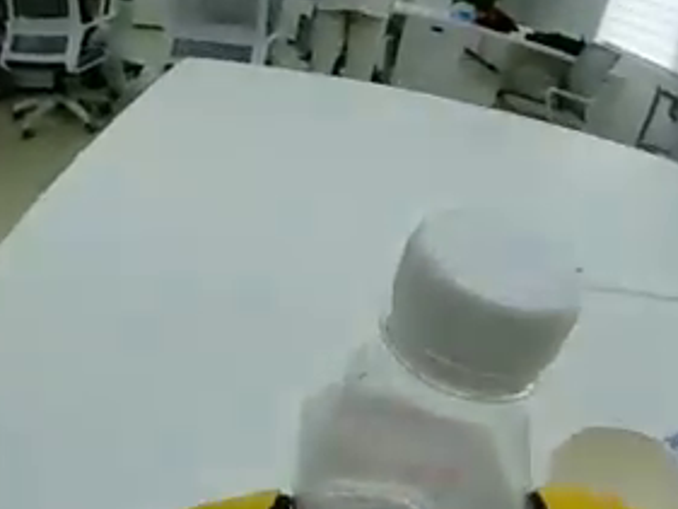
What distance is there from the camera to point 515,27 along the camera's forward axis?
3.23 meters

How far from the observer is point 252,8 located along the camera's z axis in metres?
2.13

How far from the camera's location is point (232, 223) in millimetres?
421

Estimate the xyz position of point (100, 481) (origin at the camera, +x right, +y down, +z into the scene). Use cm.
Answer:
(-11.7, 10.5, 20.7)

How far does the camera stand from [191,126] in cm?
59.5

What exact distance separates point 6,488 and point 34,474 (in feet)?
0.06

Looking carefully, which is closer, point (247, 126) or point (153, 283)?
point (153, 283)

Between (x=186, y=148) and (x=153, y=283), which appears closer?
(x=153, y=283)

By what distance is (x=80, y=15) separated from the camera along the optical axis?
2004 millimetres

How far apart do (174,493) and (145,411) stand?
0.05 meters

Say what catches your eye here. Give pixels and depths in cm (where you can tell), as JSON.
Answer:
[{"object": "clear water bottle", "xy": [416, 464]}, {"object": "white worktop", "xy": [174, 249], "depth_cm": 37.6}, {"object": "white paper cup", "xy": [623, 476], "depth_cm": 16.2}]

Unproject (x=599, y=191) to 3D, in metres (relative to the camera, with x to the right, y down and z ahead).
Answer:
(0.388, -0.098, 0.692)

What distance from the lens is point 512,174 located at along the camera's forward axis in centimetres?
66.3

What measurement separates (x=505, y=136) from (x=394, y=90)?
0.766 feet

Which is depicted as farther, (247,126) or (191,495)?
(247,126)

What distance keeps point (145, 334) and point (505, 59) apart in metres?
3.63

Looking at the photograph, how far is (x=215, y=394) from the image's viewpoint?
26.9 centimetres

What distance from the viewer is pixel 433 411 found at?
0.267 ft
